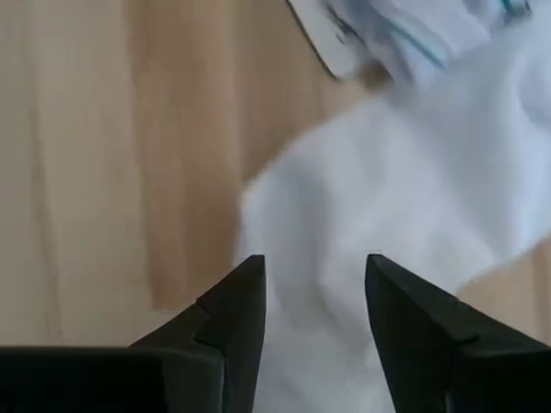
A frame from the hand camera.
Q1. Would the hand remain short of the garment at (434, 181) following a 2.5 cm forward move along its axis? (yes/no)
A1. yes

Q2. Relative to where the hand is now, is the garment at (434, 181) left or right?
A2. Looks like right.

